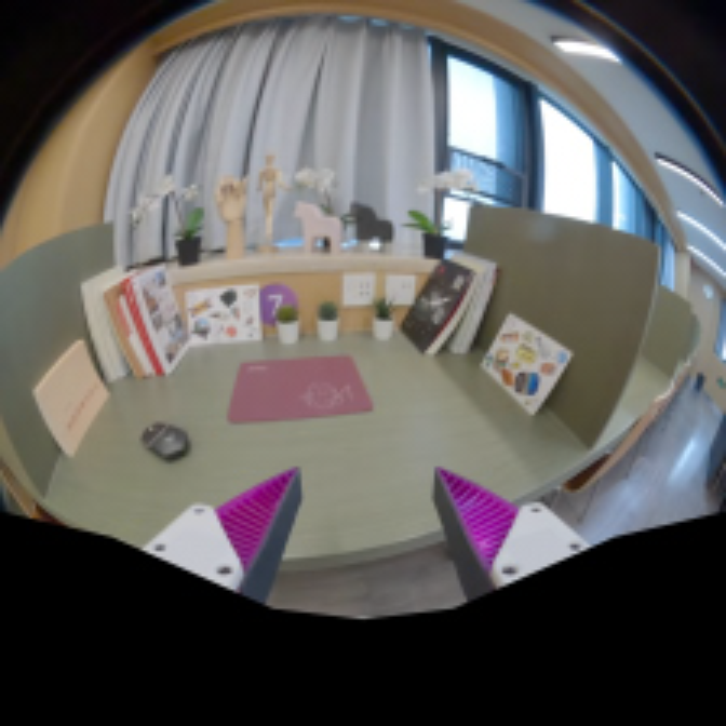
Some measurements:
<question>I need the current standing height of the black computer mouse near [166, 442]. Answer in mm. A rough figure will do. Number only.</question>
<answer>33</answer>
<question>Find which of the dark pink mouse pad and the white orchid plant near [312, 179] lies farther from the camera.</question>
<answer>white orchid plant</answer>
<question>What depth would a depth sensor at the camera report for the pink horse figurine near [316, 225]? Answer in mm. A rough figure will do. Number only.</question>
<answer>731</answer>
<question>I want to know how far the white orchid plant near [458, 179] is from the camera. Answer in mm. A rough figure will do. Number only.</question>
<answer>620</answer>
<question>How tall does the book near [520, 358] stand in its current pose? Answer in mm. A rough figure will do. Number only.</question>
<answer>126</answer>
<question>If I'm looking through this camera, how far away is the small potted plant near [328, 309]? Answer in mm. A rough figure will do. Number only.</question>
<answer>720</answer>
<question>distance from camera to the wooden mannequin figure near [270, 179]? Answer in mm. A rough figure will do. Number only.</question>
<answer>699</answer>
